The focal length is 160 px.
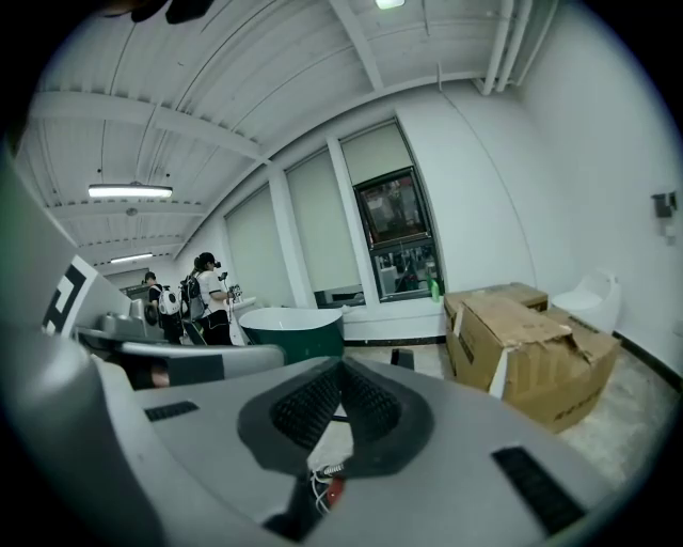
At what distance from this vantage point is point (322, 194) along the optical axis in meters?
1.923

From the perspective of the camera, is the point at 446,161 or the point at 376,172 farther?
the point at 376,172

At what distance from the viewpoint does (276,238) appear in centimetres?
225.5

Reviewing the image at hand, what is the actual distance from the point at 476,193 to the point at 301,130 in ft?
6.564

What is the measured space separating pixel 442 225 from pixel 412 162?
0.809m

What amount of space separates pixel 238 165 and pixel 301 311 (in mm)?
2399

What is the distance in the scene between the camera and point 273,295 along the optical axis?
95.29 inches

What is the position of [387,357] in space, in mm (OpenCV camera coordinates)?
(463, 832, 1495)

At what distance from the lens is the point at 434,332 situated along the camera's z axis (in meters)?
1.466

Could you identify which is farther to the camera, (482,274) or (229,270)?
(229,270)

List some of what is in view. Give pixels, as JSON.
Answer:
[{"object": "dark green bathtub", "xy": [283, 326]}]

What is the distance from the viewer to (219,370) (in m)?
0.074

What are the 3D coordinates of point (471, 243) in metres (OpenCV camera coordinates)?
(1.154, -0.286, 1.205)

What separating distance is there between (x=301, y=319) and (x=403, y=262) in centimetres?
138.5

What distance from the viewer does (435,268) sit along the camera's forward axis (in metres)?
1.655

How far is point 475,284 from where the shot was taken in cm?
123.4

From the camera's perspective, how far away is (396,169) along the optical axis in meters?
1.560

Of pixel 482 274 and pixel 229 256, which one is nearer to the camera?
pixel 482 274
